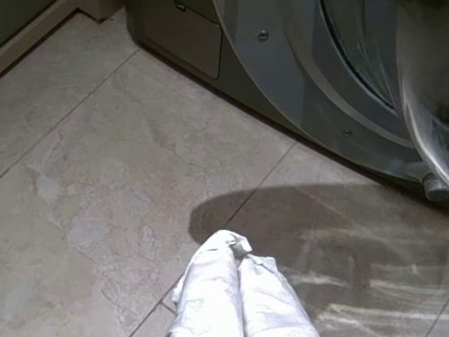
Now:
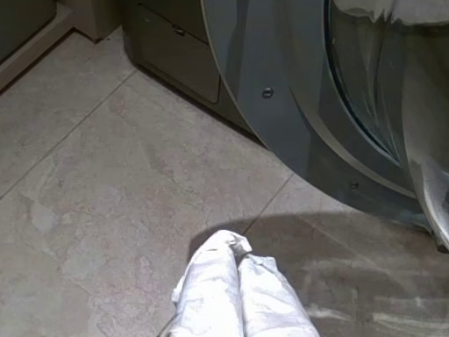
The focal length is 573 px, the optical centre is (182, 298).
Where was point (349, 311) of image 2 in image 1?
[346, 277]
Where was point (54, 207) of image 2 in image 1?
[60, 179]
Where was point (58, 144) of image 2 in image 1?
[63, 119]
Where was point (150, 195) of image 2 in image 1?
[152, 167]
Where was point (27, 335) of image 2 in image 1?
[33, 301]
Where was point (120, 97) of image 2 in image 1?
[123, 75]
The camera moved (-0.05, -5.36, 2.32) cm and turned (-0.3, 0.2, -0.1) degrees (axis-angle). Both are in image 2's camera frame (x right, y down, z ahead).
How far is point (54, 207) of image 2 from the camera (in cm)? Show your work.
Same point in image 1: (60, 179)
Lens distortion: small
Without the rotation = (60, 179) rotated by (0.3, -0.2, 0.1) degrees = (58, 176)
Disparity in y = 176 - 207 = -31 px
Pixels from centre = 176 - 298 = -122 px
Depth = (focal length · move down - pixels from centre · move ahead) / disparity = (573 · (-5.36) - (-122) · 2.32) / (-31) = (-3071.28 - (-283.04)) / (-31) = -2788.24 / (-31) = 89.9 cm
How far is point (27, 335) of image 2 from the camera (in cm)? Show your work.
Same point in image 1: (33, 301)
Lens distortion: small
Without the rotation = (33, 301) rotated by (0.3, -0.2, 0.1) degrees = (31, 298)
Disparity in y = 298 - 335 = -37 px
Pixels from centre = 298 - 298 = 0 px
Depth = (focal length · move down - pixels from centre · move ahead) / disparity = (573 · (-5.36) - 0 · 2.32) / (-37) = (-3071.28 - 0) / (-37) = -3071.28 / (-37) = 83.0 cm
